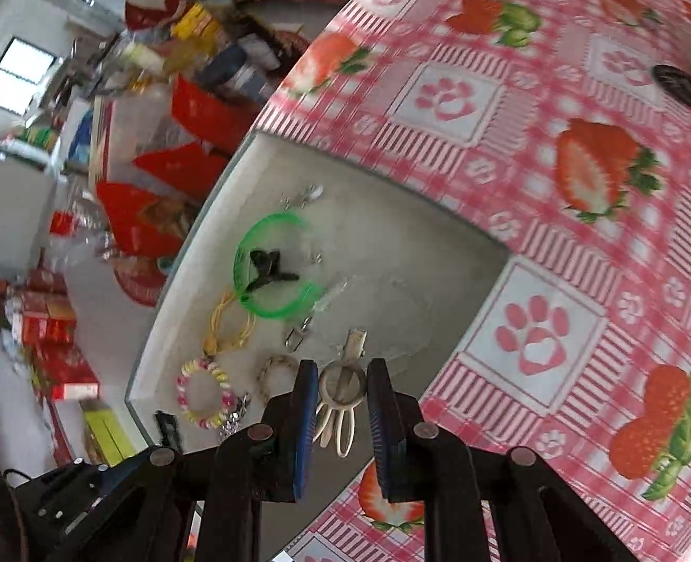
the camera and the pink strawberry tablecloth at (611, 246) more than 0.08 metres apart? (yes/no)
yes
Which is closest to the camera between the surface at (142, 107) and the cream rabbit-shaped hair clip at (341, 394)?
the cream rabbit-shaped hair clip at (341, 394)
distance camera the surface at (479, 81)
0.200 metres
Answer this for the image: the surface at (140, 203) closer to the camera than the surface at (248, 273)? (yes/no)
no
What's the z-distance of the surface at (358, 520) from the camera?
0.186 metres
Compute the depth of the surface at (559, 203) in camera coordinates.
0.167 metres
